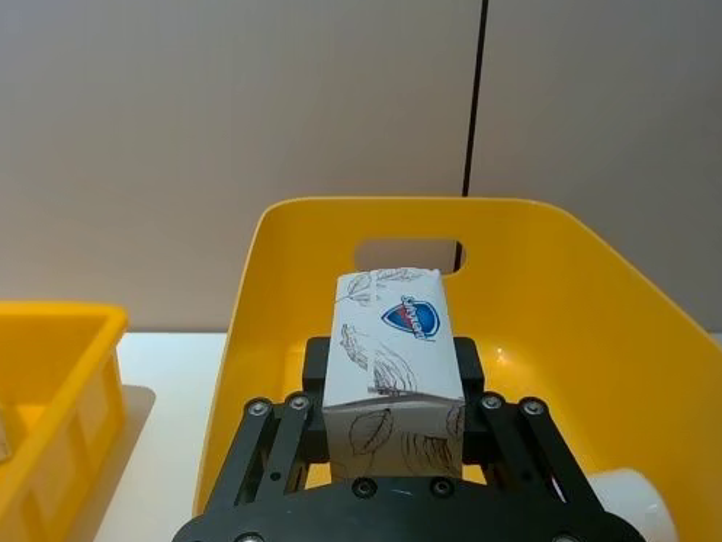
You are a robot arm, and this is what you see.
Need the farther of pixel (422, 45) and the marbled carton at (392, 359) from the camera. Pixel (422, 45)
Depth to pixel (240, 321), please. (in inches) 10.3 in
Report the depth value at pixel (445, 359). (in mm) 154 mm
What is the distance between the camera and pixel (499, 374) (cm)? 40.5 cm
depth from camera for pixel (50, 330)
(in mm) 334 mm
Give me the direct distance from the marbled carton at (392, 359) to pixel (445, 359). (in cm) 1.4 cm
